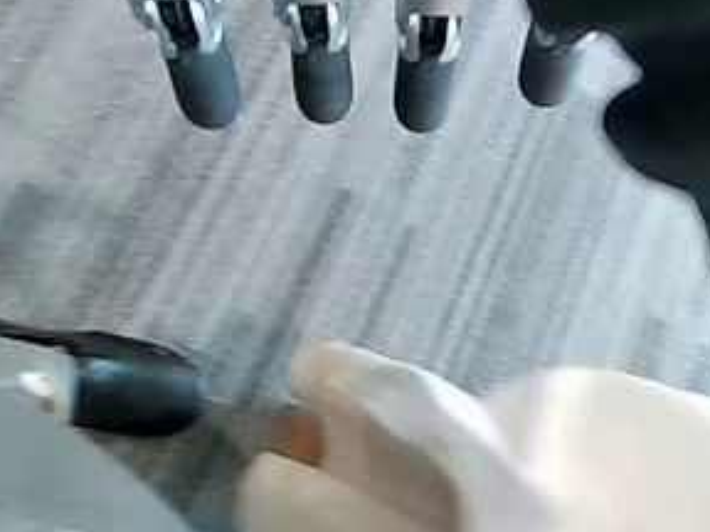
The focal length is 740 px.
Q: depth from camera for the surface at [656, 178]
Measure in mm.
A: 70 mm
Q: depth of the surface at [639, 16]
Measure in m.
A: 0.061 m
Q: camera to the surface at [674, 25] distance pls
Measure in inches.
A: 2.3 in
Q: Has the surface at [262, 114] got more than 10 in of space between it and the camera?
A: yes
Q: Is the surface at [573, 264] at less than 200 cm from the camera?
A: yes
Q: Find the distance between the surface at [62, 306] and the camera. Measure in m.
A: 0.579 m
